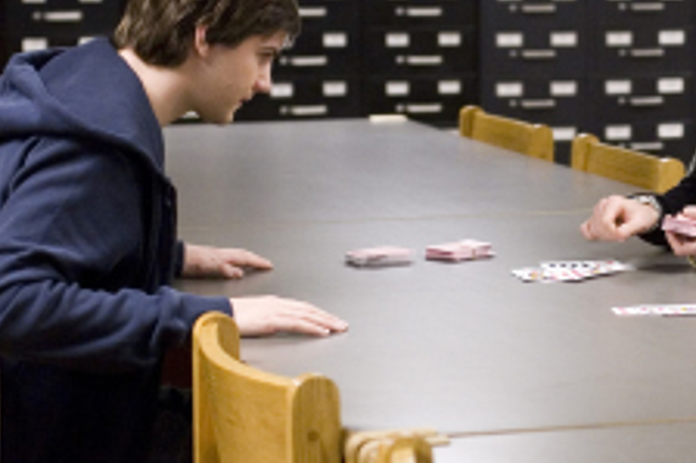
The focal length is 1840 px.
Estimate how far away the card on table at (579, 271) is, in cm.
265.4
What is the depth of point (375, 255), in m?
2.766
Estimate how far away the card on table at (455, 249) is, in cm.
280.7
